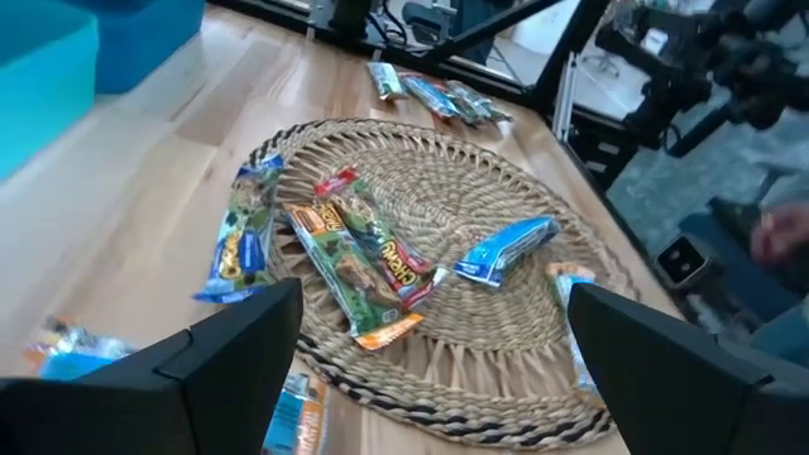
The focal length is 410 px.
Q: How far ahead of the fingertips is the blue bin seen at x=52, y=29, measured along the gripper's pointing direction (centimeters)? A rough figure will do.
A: 24 cm.
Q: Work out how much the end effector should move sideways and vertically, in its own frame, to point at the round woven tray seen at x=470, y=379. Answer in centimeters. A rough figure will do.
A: 3 cm right / 11 cm down.
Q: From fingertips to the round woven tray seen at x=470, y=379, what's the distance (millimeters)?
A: 153 mm.
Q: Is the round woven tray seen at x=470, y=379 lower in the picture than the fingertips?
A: Yes.
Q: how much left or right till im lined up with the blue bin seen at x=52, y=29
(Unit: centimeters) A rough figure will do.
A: 28 cm left.
